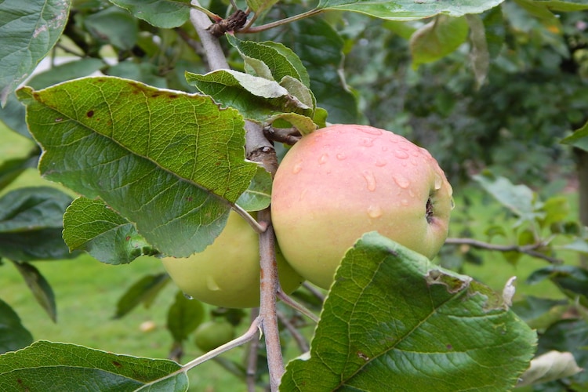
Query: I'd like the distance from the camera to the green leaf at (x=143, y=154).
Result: Its depth is about 33.9cm.
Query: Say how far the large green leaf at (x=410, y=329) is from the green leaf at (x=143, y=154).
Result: Around 11.4cm, point to point.
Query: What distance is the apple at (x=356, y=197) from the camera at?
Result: Around 34.9cm.
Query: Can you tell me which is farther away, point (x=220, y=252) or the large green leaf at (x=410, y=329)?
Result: Point (x=220, y=252), I'd say.
